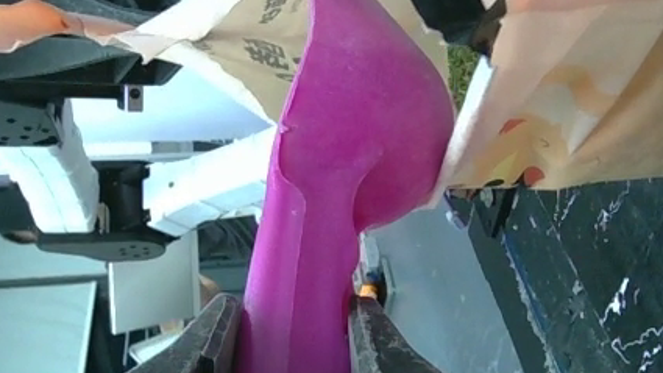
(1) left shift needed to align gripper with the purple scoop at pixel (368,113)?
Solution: No
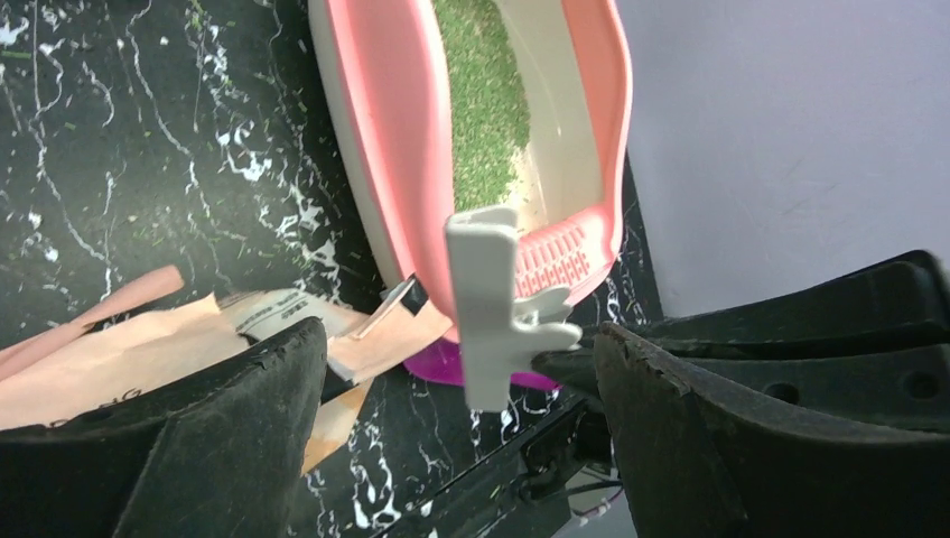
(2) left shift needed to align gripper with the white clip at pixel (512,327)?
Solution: No
